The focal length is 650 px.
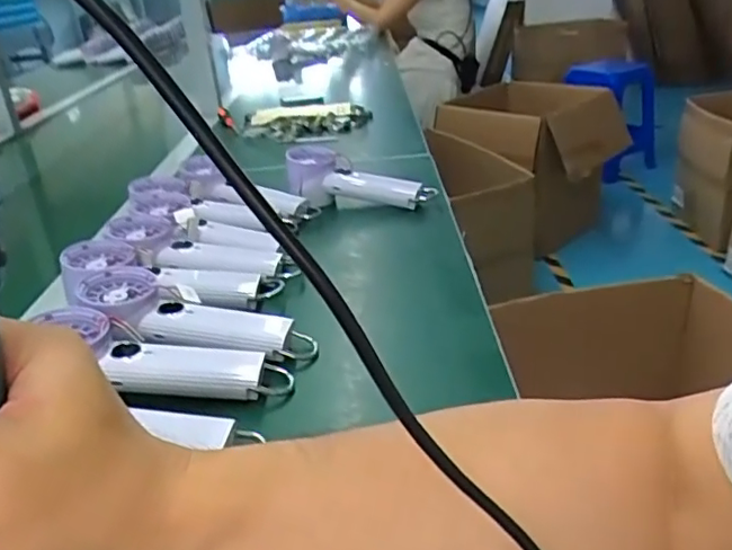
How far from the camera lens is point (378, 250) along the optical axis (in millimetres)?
712

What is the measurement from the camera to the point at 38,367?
21.8cm

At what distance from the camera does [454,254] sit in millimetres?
676

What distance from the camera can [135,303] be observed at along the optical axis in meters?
0.515

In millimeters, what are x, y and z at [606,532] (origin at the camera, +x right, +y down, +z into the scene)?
(101, 109, 273)

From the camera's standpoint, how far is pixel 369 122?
1.203 m

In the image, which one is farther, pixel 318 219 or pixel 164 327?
pixel 318 219

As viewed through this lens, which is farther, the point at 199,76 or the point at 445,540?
the point at 199,76

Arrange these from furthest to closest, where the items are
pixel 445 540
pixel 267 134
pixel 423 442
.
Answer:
pixel 267 134
pixel 445 540
pixel 423 442

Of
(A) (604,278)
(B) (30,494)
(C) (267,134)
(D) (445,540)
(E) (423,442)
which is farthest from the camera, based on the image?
(A) (604,278)

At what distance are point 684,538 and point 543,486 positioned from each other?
64 millimetres

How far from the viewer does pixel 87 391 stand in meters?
0.225

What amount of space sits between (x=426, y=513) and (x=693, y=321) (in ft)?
4.257

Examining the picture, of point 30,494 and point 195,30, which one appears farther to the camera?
point 195,30

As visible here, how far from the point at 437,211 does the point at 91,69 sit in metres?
2.053

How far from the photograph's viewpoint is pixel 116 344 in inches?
18.88

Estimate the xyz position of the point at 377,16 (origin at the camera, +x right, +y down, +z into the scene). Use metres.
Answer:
(0.049, -1.074, 2.691)

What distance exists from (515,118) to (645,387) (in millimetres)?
1108

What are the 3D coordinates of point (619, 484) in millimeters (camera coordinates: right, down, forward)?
(108, 89, 274)

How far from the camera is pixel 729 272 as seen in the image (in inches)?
88.04

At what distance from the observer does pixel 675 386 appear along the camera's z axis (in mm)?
1491

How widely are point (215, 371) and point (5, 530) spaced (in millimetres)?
275
